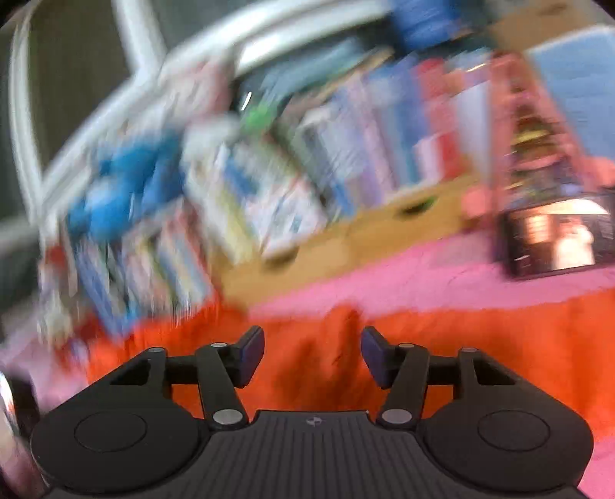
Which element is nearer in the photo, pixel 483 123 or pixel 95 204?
pixel 483 123

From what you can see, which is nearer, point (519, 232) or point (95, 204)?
point (519, 232)

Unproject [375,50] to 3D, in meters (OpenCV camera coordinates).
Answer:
(0.113, -0.388, 0.409)

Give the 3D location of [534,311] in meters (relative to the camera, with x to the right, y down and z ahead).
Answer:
(0.165, 0.035, 0.168)

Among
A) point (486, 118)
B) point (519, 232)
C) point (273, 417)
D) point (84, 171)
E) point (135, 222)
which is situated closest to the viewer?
point (273, 417)

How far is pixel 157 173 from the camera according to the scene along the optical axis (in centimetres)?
48.9

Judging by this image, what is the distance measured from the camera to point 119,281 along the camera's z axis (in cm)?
54.8

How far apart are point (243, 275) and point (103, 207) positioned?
366 millimetres

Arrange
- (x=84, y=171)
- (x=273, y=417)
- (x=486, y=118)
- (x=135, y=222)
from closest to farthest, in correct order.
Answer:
(x=273, y=417), (x=486, y=118), (x=135, y=222), (x=84, y=171)

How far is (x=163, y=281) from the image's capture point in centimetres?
56.3

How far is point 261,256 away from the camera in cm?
47.8

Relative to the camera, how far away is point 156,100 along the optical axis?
1.813 ft

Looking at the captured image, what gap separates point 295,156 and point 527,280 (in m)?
0.413

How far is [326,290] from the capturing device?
0.433 metres

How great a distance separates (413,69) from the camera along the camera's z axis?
385 millimetres

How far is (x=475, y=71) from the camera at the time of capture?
1.017 feet

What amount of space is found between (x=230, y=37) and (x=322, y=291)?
1.979 ft

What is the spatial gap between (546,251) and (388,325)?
189 millimetres

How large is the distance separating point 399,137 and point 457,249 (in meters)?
0.211

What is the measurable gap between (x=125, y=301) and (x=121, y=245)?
0.129 meters

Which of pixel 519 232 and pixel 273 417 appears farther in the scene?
pixel 519 232

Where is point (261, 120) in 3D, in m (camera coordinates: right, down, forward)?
(-0.097, -0.269, 0.488)

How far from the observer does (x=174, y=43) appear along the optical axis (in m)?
0.546
